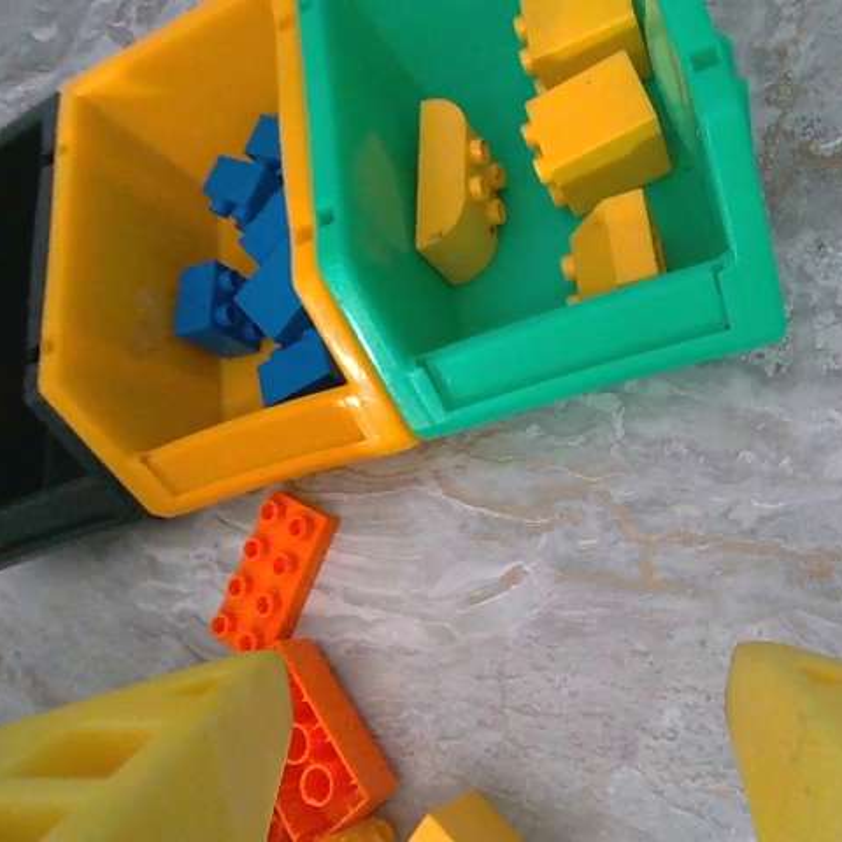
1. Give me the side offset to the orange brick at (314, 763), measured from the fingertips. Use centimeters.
Left by 6.3cm.
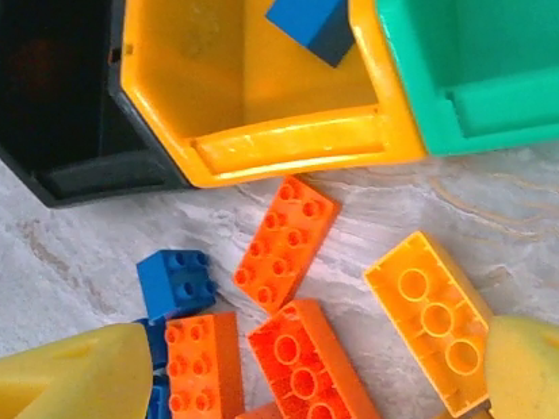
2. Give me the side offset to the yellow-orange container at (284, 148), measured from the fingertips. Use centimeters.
Left by 1.2cm.
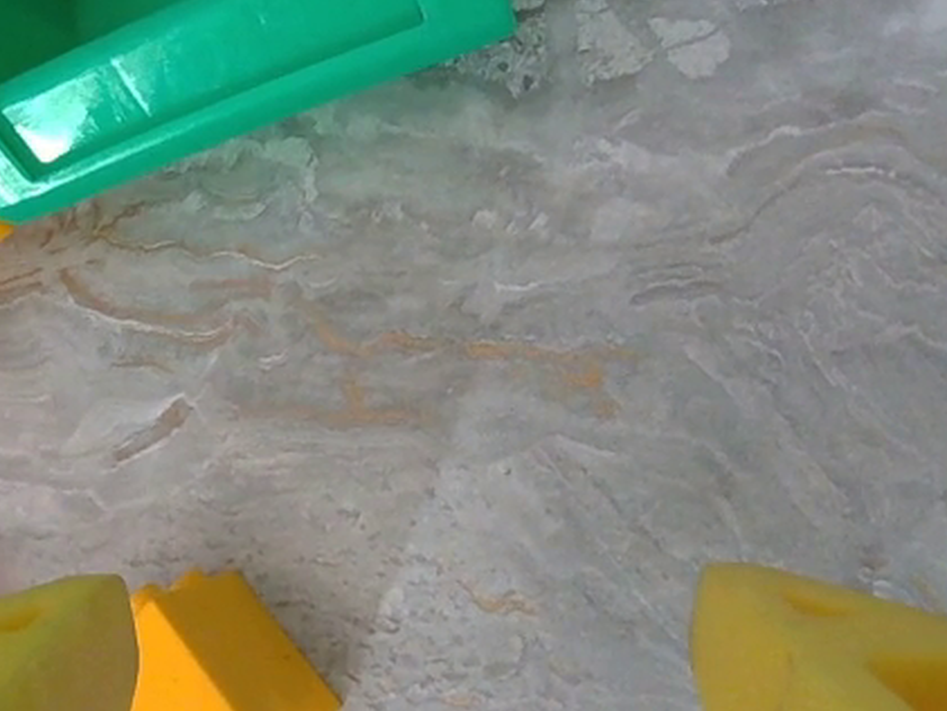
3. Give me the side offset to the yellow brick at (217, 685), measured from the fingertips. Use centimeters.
Left by 3.6cm.
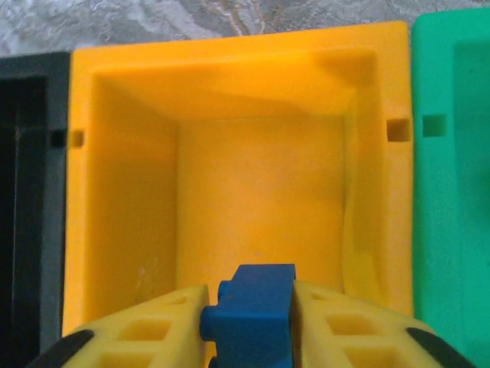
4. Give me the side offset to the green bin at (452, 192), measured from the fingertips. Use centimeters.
Right by 5.9cm.
